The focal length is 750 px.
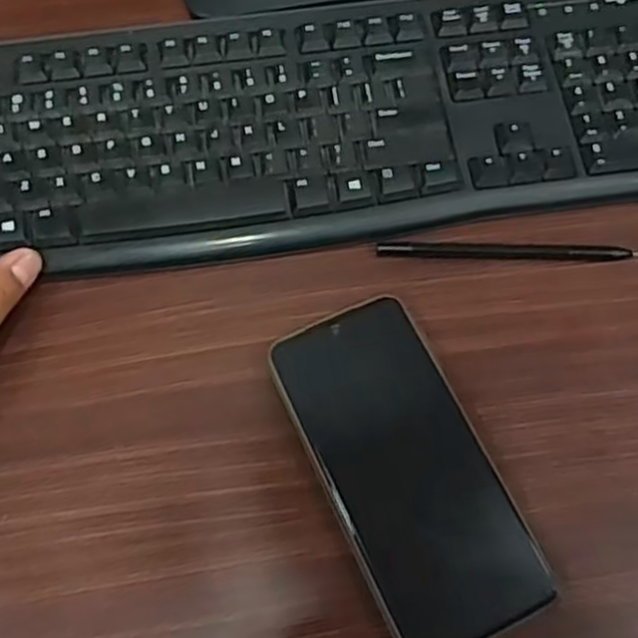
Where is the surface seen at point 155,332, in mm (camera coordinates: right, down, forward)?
(-86, 7, 393)

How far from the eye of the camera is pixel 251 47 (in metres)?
0.433

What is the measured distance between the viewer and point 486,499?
0.356 metres

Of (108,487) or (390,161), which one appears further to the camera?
(390,161)

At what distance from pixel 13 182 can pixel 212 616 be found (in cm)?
24.5

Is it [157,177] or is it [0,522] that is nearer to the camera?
[0,522]

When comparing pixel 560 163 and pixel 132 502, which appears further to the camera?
pixel 560 163

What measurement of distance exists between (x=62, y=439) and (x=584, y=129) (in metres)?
0.326

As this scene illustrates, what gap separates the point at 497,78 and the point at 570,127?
0.165 feet

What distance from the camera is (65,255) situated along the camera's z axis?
39.1cm

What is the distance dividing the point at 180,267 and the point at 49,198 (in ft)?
0.262

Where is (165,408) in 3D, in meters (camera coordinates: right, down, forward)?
(-0.078, 0.045, 0.381)

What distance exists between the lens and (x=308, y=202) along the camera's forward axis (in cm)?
40.4

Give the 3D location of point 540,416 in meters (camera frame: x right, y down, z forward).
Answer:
(0.110, 0.048, 0.378)

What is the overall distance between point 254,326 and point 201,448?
67 mm

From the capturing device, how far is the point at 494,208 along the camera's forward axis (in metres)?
0.412

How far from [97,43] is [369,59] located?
0.524ft

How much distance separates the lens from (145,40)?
0.432 metres

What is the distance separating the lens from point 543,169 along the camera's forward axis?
414 mm

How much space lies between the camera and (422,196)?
1.339ft

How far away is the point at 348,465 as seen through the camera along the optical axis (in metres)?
0.359
